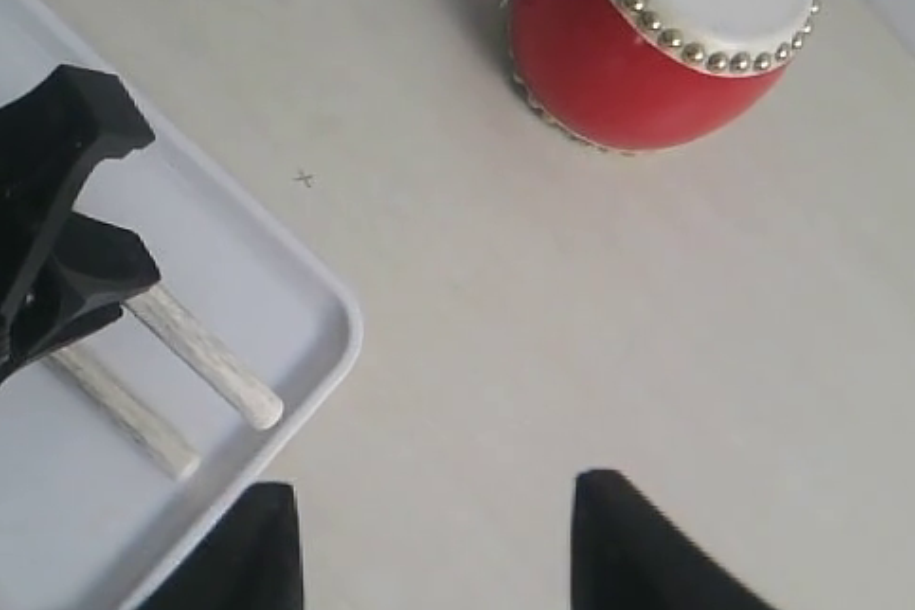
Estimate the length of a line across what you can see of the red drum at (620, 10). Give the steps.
Physical size ≈ 14.3 cm
Edges: (508, 10), (817, 10)
Apparent size = 817 - 508 = 309 px
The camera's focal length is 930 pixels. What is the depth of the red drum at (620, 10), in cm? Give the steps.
Depth = focal length * physical size / apparent size = 930 * 14.3 / 309 = 43.0 cm
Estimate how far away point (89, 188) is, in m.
0.404
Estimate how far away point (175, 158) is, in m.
0.417
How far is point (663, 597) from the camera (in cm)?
8.5
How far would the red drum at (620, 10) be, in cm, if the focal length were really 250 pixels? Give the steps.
Depth = focal length * physical size / apparent size = 250 * 14.3 / 309 = 11.6 cm
